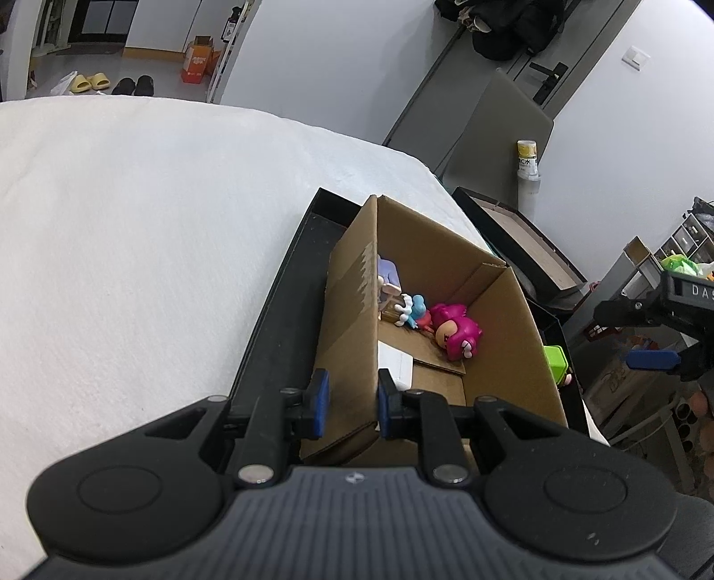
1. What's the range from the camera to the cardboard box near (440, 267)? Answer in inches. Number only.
11.7
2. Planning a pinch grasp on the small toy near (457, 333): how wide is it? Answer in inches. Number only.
1.5
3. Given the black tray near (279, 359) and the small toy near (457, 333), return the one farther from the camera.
small toy
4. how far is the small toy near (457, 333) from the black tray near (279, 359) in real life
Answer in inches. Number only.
6.1
